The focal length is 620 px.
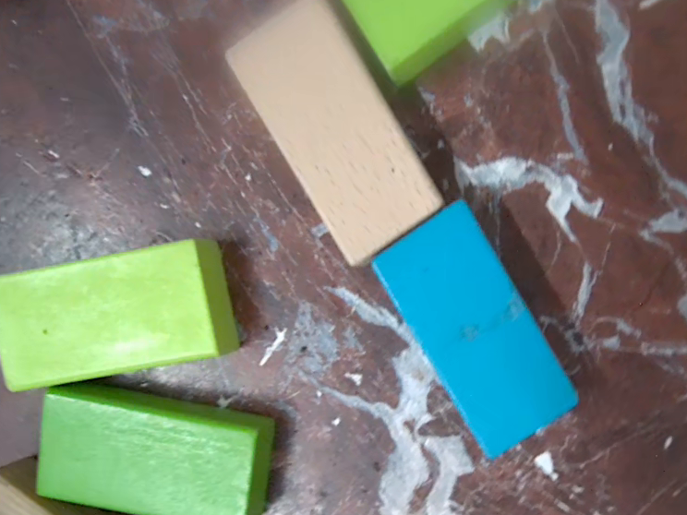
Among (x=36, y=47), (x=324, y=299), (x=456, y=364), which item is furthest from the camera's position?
(x=36, y=47)

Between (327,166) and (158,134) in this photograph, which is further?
(158,134)

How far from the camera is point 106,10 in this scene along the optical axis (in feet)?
0.663

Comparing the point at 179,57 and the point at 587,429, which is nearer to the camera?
the point at 587,429

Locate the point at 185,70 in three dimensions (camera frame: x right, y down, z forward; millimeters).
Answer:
(-41, -46, 197)

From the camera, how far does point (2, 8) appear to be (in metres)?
0.209

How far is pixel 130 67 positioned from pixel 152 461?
0.336ft

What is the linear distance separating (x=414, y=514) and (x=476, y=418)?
0.130 ft

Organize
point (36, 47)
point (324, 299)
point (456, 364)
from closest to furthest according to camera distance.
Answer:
point (456, 364) < point (324, 299) < point (36, 47)

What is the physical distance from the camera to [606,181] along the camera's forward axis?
0.168m

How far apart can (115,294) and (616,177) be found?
139 millimetres

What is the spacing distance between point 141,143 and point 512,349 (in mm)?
118

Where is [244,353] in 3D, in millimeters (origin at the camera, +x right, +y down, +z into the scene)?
(-28, 28, 193)

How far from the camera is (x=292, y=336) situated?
189 mm

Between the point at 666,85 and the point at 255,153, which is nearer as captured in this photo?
the point at 666,85

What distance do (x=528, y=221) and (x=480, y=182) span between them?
17 mm

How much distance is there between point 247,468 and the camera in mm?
176

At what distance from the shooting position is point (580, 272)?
0.169 meters

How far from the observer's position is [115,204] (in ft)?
0.662

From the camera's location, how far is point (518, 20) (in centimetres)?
17.4

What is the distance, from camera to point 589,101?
169 millimetres

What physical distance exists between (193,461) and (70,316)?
0.049 m

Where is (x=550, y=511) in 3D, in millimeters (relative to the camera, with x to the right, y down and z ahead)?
(61, 70, 170)
